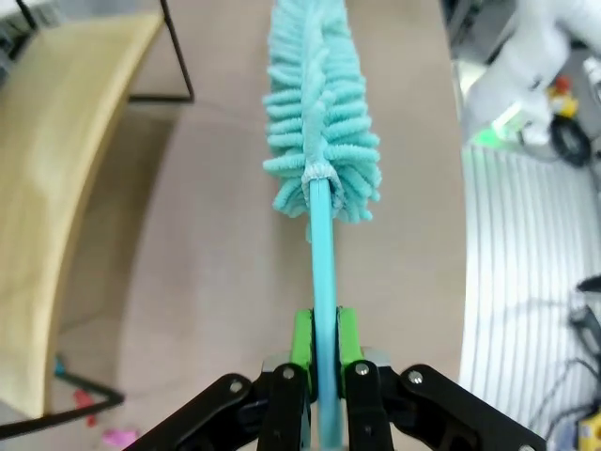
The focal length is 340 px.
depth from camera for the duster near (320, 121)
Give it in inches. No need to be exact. 6 inches, roughly.
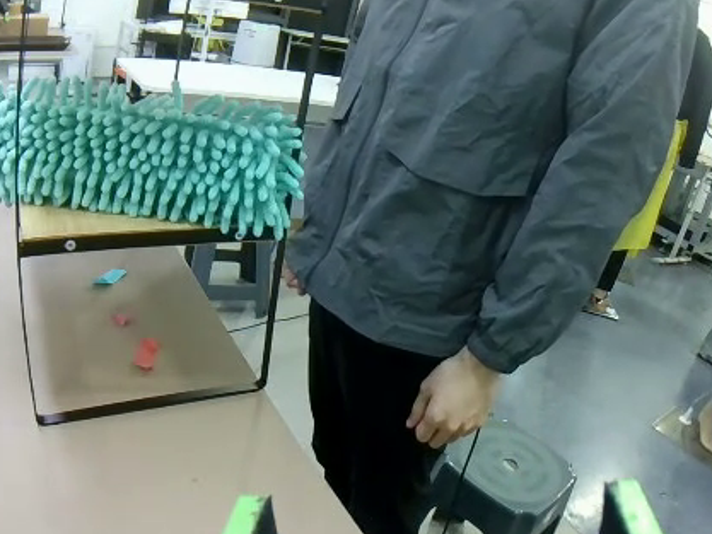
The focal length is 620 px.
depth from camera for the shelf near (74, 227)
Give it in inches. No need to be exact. 16 inches, roughly.
